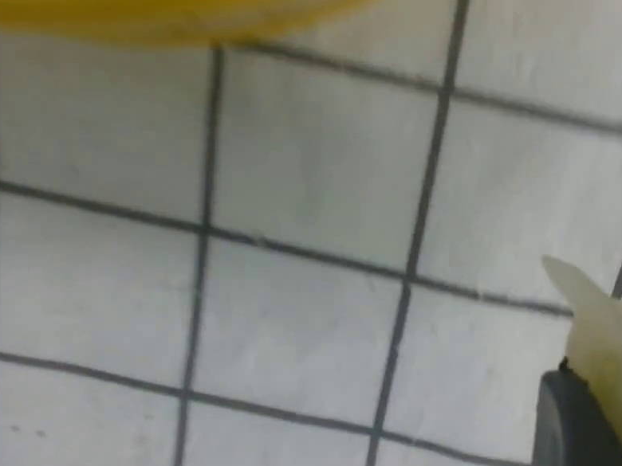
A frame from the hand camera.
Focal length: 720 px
[request] Which of the spot at pixel (x=113, y=263) or the spot at pixel (x=395, y=28) is the shorter distance from the camera?
[1] the spot at pixel (x=395, y=28) [2] the spot at pixel (x=113, y=263)
[reply] 1
[request] If I'm looking through this camera, how far away is the spot at pixel (x=591, y=127)?
[1] 0.240 m [2] 0.376 m [3] 0.153 m
[reply] 3
[request] Give the depth of the spot at pixel (x=322, y=389) relative to the camera.
[1] 0.178 m [2] 0.084 m
[reply] 1
[request] Who's farther from the camera here, the spot at pixel (x=474, y=17) or the spot at pixel (x=127, y=226)?
[1] the spot at pixel (x=474, y=17) [2] the spot at pixel (x=127, y=226)
[reply] 2
[request] How far is the spot at pixel (x=127, y=226) from the spot at pixel (x=287, y=230)?
[1] 0.020 m [2] 0.070 m [3] 0.037 m [4] 0.011 m
[reply] 3
[request] Depth to the spot at pixel (x=287, y=230), please.
[1] 0.301 m [2] 0.168 m
[reply] 2
